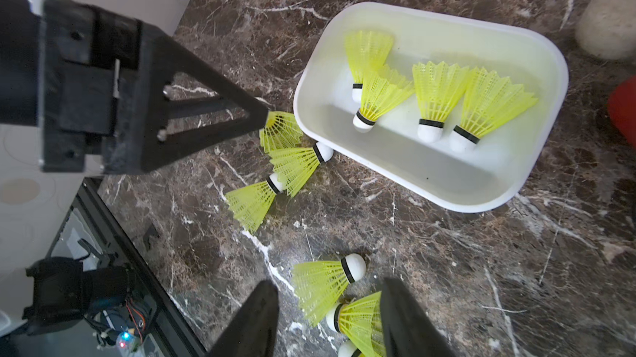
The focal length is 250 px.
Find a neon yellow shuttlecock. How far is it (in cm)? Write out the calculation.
Pixel: (322, 280)
Edges: (306, 262), (340, 294)
Apparent size = √((340 − 306)² + (294 − 262)²) = 47 px
Real size ≈ 4.9 cm
Depth = focal length × real size / apparent size = 250 × 4.9 / 47 = 26.1 cm
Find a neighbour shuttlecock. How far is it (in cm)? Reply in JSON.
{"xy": [369, 45], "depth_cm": 29.4}
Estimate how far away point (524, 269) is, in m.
0.235
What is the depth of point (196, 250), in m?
0.409
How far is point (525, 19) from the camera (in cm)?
28.0
